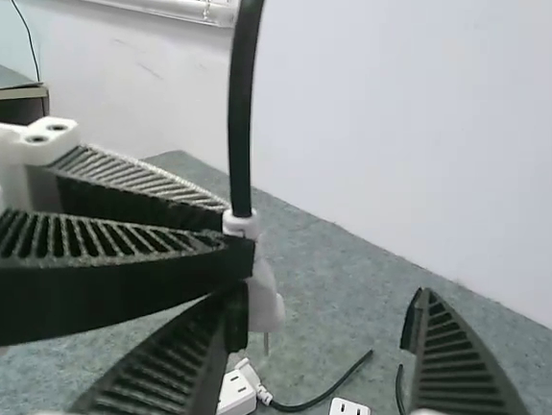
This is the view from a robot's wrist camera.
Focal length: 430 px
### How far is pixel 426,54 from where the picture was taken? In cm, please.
I'd estimate 49.9 centimeters.

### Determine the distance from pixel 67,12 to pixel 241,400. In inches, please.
Approximately 39.9 inches.

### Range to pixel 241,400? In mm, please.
I'd estimate 326 millimeters.

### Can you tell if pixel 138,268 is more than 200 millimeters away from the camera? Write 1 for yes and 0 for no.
0

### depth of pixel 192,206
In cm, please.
Maybe 12.5 centimeters.

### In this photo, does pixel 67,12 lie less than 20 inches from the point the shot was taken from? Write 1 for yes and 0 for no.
0

